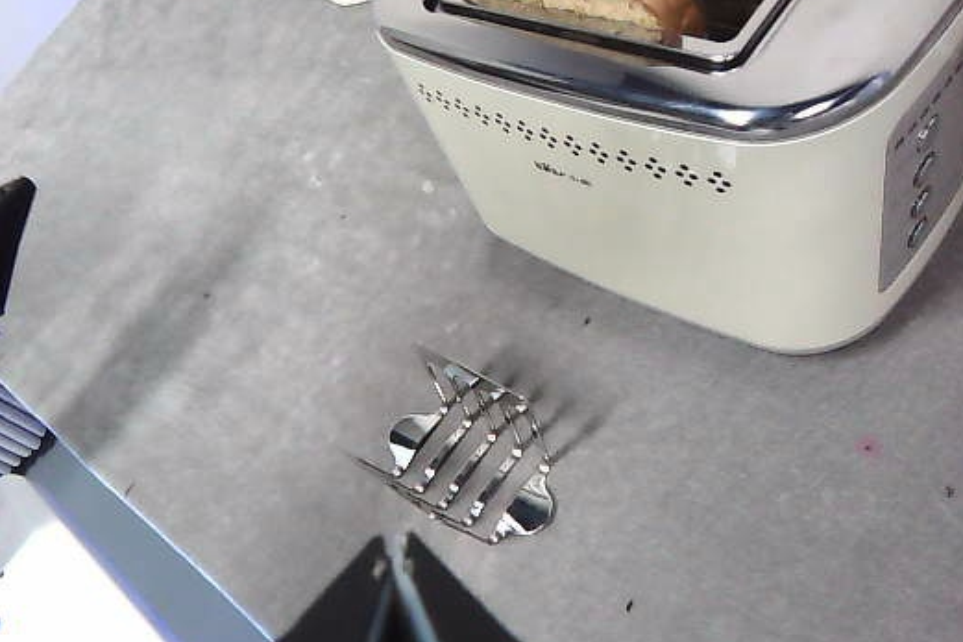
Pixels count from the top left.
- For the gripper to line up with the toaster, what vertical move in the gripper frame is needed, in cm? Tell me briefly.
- Roughly 3.6 cm up.
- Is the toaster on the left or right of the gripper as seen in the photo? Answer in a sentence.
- That's right.
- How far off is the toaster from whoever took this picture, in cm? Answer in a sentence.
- The depth is 30.5 cm.
